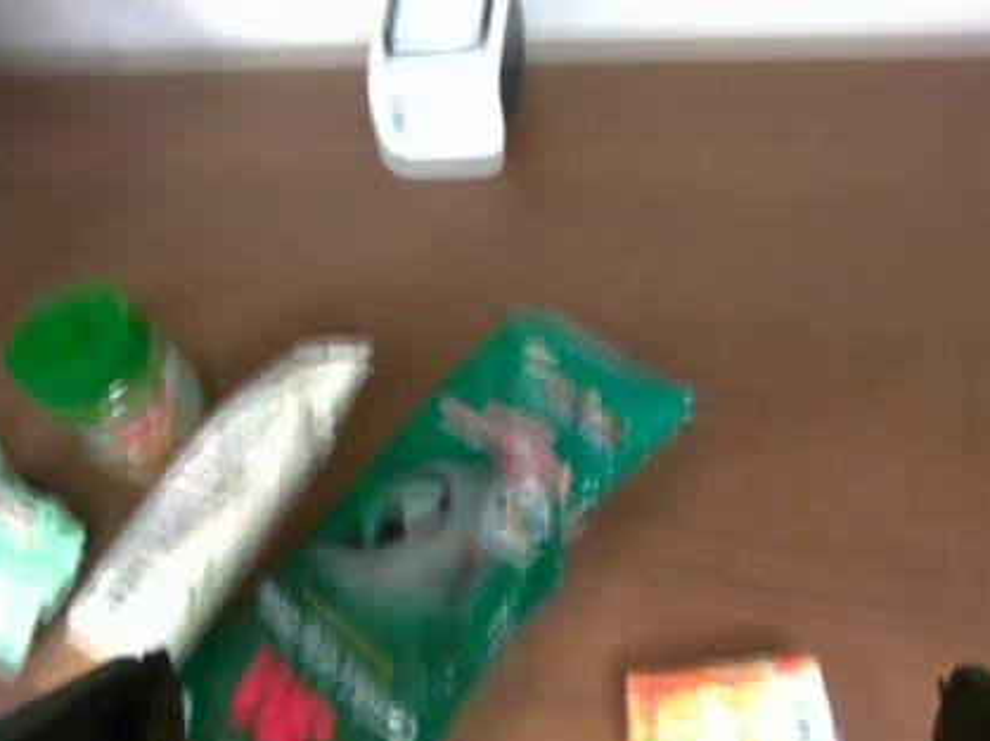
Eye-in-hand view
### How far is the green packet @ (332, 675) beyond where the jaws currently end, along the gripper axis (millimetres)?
~181 millimeters

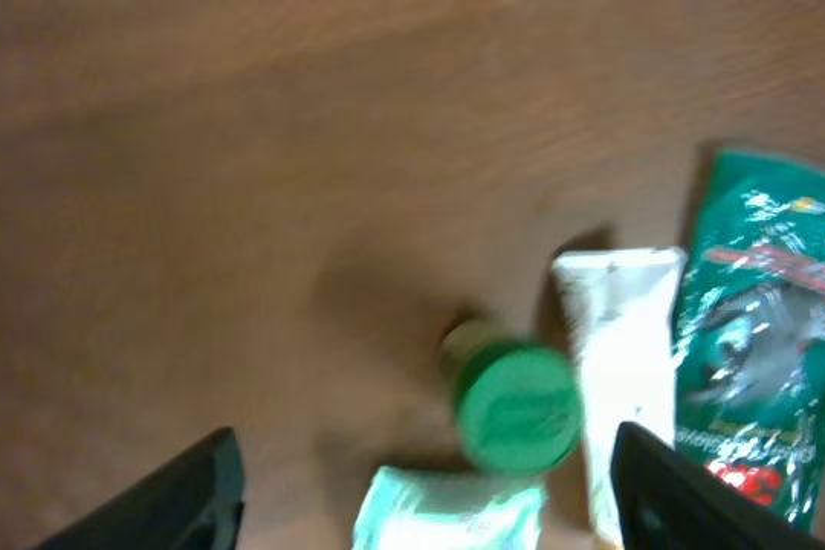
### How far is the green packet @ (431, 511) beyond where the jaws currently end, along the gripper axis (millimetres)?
~134 millimeters

